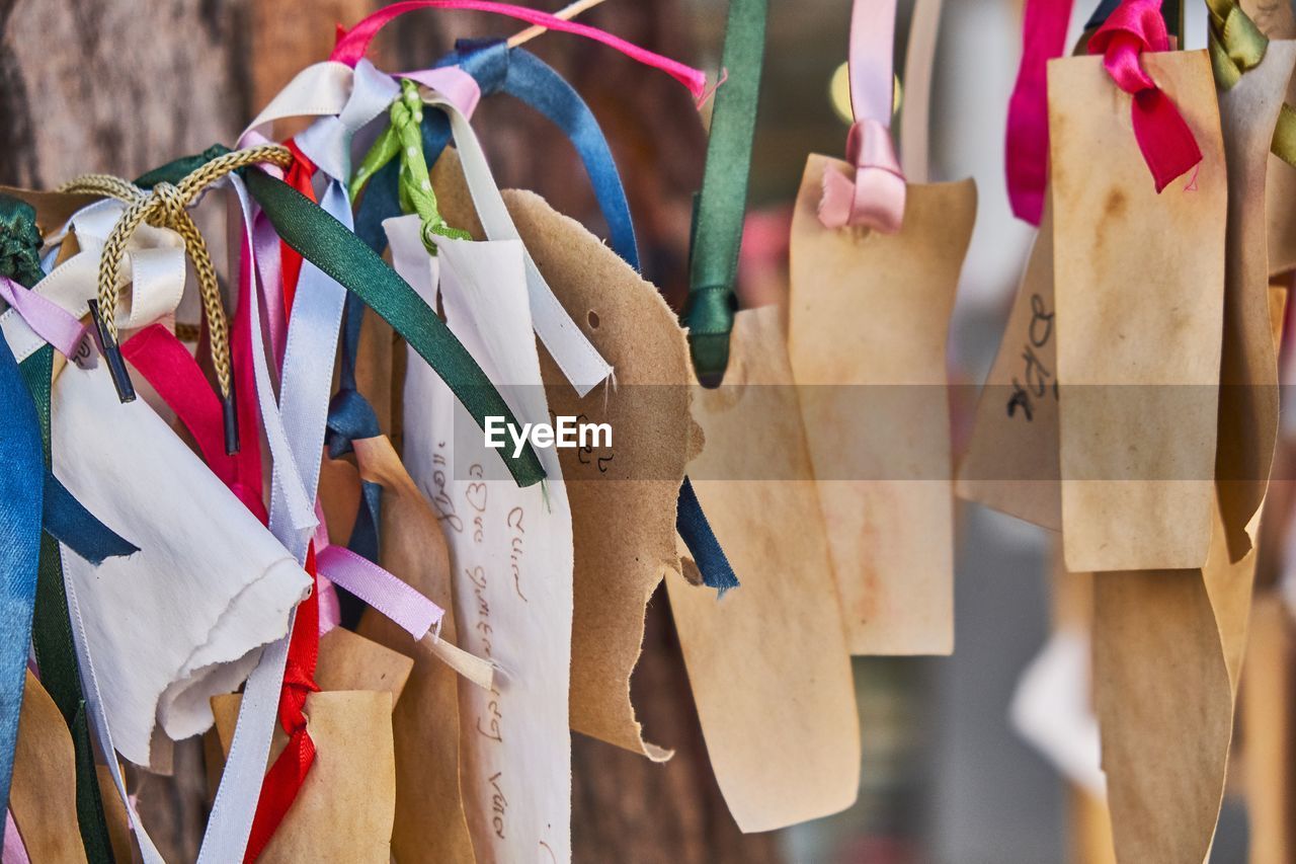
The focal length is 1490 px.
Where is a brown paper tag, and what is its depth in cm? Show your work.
Pixel: (615, 474)
Opposite edges: (573, 220), (646, 754)
Apparent size = √((646 − 573)² + (754 − 220)²) = 539 px
Physical size ≈ 11.7 cm
Depth = focal length × physical size / apparent size = 1490 × 11.7 / 539 = 32.3 cm
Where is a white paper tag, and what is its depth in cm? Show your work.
Pixel: (500, 557)
Opposite edges: (464, 240), (532, 858)
Apparent size = √((532 − 464)² + (858 − 240)²) = 622 px
Physical size ≈ 14.0 cm
Depth = focal length × physical size / apparent size = 1490 × 14.0 / 622 = 33.5 cm
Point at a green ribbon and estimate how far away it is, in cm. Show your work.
Pixel: (376, 292)
Opposite edges: (209, 148), (543, 471)
Apparent size = √((543 − 209)² + (471 − 148)²) = 465 px
Physical size ≈ 9.9 cm
Depth = focal length × physical size / apparent size = 1490 × 9.9 / 465 = 31.7 cm
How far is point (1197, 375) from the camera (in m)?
0.330
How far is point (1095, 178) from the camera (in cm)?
33.3
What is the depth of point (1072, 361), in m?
0.336
